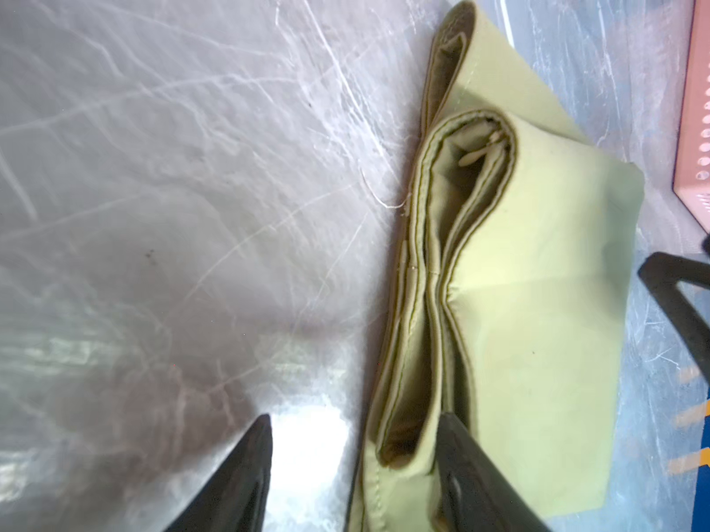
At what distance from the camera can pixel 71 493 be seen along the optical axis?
0.080 m

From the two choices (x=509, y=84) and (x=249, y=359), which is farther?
(x=509, y=84)

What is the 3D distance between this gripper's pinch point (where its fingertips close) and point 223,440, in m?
0.043

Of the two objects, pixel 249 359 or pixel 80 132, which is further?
pixel 249 359

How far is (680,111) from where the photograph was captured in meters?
0.339

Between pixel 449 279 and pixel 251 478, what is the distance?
92mm

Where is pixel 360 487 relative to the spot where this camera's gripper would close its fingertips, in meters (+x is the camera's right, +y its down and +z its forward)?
(0.003, 0.037, 0.030)

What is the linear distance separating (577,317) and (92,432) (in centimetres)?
22.3

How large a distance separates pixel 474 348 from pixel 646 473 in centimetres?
40.3

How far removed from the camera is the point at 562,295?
16.5cm

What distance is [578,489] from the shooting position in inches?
7.39

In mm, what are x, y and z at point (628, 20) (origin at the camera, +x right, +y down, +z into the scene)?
(234, -196, 249)

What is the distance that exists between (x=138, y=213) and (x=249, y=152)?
0.036 meters

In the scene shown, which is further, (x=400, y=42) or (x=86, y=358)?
(x=400, y=42)

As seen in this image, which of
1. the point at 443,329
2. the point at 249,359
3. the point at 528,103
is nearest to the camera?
the point at 249,359

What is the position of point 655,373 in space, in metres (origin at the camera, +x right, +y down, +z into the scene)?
(0.346, 0.116, 0.343)

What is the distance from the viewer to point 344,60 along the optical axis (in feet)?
0.370

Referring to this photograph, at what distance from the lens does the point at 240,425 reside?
0.102m

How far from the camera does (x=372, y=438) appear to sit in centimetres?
12.2

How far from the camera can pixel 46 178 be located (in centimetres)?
7.3

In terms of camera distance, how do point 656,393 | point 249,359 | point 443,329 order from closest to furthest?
point 249,359 < point 443,329 < point 656,393

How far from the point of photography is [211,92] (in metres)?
0.091

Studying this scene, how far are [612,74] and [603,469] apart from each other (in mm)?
280

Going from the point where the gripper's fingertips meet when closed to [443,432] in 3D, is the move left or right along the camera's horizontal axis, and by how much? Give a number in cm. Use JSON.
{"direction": "right", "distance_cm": 2.7}

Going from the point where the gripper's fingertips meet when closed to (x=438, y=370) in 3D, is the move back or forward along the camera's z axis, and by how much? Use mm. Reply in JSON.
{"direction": "forward", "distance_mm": 25}

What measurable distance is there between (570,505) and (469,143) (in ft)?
0.698

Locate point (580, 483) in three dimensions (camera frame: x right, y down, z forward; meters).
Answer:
(0.141, 0.127, 0.188)
